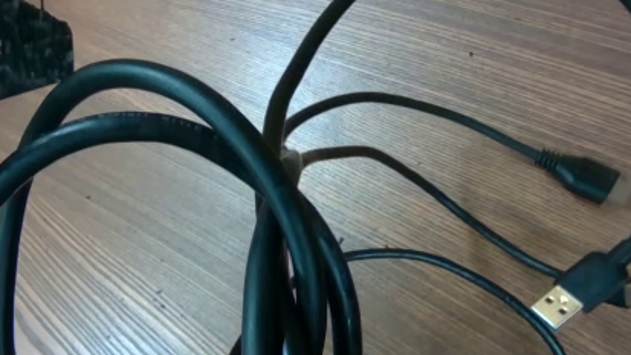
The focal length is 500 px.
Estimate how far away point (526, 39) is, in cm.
30.7
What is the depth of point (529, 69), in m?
0.305
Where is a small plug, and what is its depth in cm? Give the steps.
Location: (590, 179)
Endpoints: (576, 195), (592, 160)
Size in the image = sqrt((592 - 576)^2 + (195 - 160)^2) = 38 px
Physical size: about 2.2 cm
Distance from the camera = focal length * physical size / size in the image = 500 * 2.2 / 38 = 28.9 cm
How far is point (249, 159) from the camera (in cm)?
8.6
